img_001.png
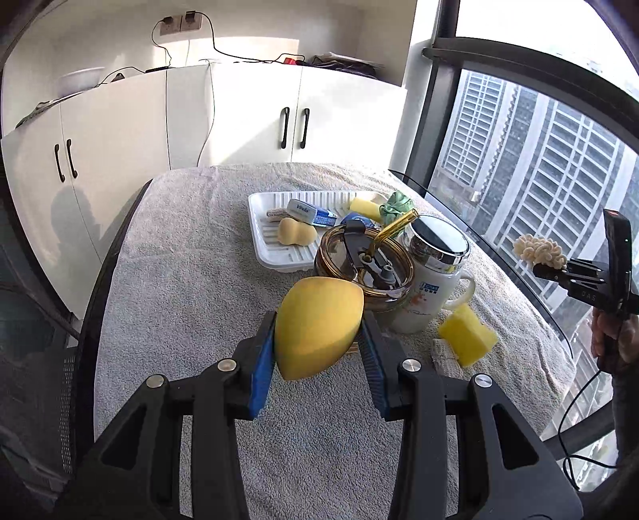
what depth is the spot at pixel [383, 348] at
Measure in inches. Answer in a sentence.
Relative to the camera, the spot at pixel [383, 348] sits at a depth of 3.4 inches.
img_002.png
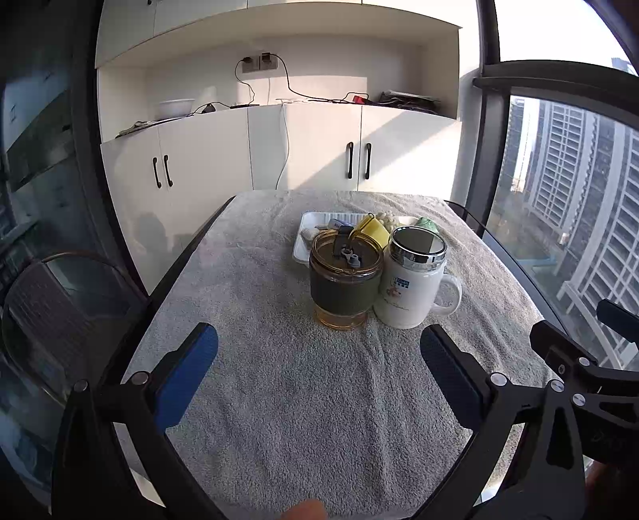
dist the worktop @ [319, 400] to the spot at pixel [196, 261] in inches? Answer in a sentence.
In the real scene, the worktop @ [319, 400] and the spot at pixel [196, 261] are separated by 13.8 inches, point to point.
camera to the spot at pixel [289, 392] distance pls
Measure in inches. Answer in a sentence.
The camera depth at the spot at pixel [289, 392] is 9.5 inches.
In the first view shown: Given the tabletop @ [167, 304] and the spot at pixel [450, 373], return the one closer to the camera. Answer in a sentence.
Between the tabletop @ [167, 304] and the spot at pixel [450, 373], the one that comes first in depth is the spot at pixel [450, 373].
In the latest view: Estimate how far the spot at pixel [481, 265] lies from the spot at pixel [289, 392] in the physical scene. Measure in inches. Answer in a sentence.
The spot at pixel [289, 392] and the spot at pixel [481, 265] sit about 17.5 inches from each other.
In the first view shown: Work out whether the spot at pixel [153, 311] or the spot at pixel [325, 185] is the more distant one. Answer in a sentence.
Of the spot at pixel [153, 311] and the spot at pixel [325, 185], the camera is farther from the spot at pixel [325, 185].
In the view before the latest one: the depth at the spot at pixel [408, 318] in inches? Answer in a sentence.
The distance from the camera to the spot at pixel [408, 318] is 10.0 inches.
